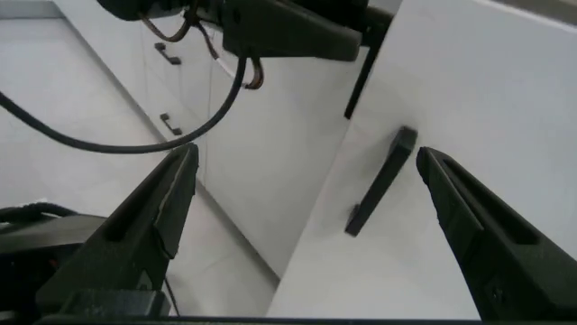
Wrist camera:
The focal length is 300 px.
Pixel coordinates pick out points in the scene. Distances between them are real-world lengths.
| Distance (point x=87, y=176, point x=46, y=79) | 0.675 metres |
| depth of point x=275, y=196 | 0.614 metres |
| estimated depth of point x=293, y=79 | 0.467 metres |
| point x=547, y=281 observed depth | 0.066 metres |
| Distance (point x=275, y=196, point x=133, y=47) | 0.741 metres |
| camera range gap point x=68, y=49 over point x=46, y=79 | 0.214 metres |
